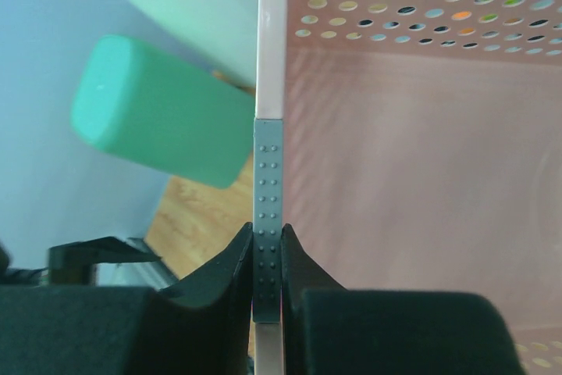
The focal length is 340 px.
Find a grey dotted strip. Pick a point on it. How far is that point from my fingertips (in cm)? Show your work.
Where the fingertips would meet: at (269, 229), depth ≈ 14.9 cm
Grey dotted strip: at (268, 128), depth ≈ 12.3 cm
Ahead = object depth − fingertip depth = 12.3 − 14.9 = -2.6 cm
Right of the fingertips ≈ 0.1 cm
Down from the fingertips ≈ -4.0 cm
Straight-line distance = √(ahead² + right² + down²) = √((-2.6)² + 0.1² + (-4.0)²) = 4.8 cm
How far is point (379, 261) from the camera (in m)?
0.21
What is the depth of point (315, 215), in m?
0.21
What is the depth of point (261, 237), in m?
0.12
